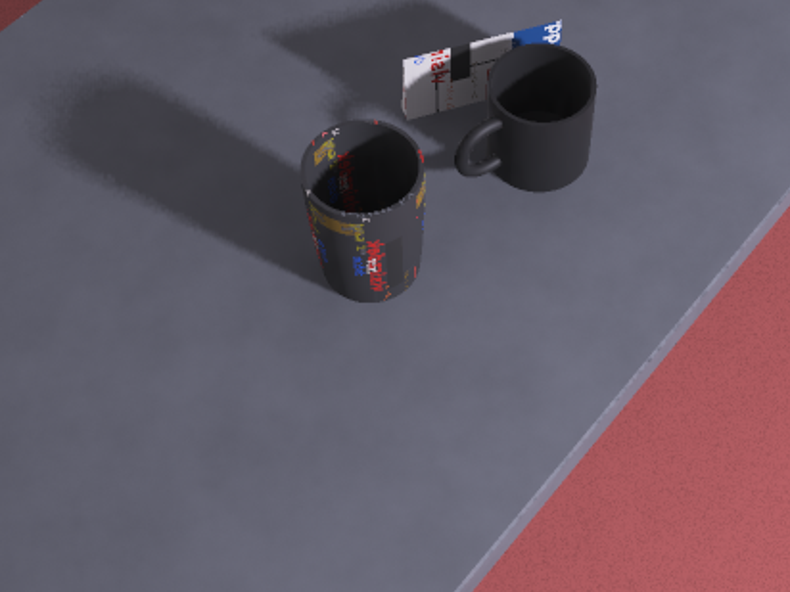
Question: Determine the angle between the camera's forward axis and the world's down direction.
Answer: ~33 degrees

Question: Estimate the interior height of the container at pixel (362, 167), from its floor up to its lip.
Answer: ~10.5cm

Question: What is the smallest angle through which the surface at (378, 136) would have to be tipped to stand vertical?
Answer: ~1 degree

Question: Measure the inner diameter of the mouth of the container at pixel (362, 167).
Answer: ~7.3cm

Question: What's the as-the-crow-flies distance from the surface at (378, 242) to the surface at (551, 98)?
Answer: ~21.5cm

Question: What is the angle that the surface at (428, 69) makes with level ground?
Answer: ~90 degrees

